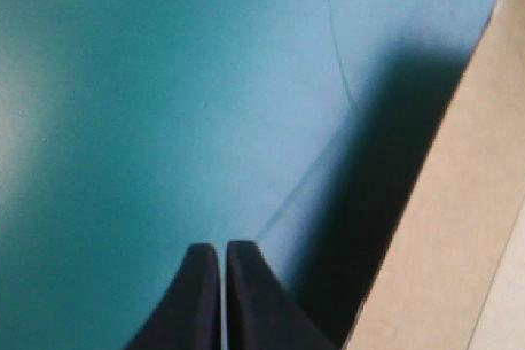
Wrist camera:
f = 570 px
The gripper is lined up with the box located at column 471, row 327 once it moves 0.129 m to the right and 0.122 m down.
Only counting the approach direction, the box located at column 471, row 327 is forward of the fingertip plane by 0.135 m.
